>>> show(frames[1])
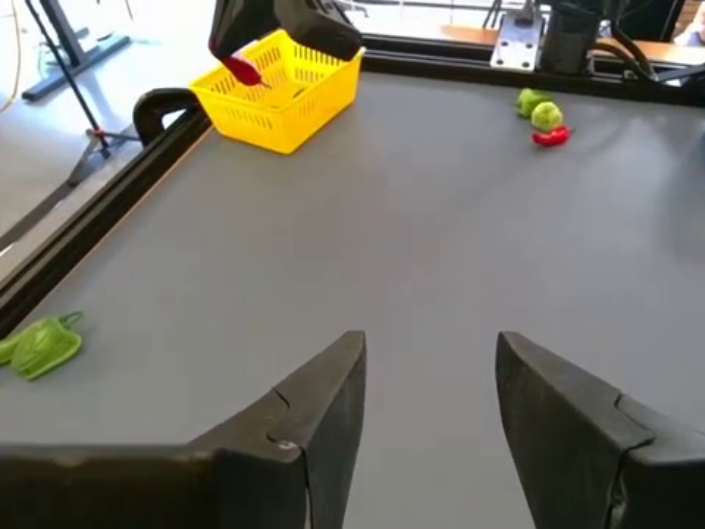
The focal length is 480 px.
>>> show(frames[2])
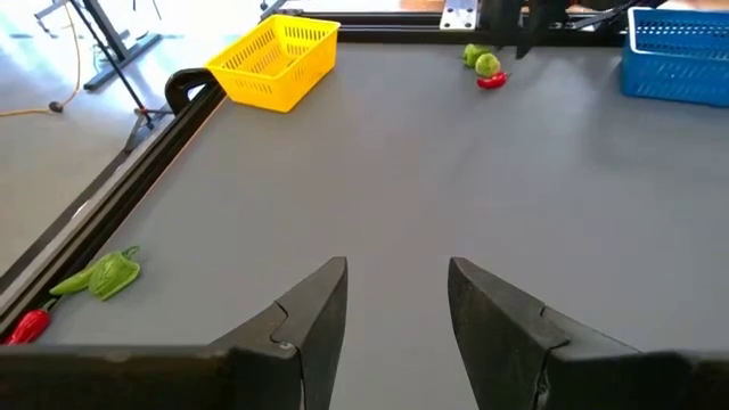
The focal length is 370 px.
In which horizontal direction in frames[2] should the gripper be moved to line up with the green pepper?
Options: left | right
left

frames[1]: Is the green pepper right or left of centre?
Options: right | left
left

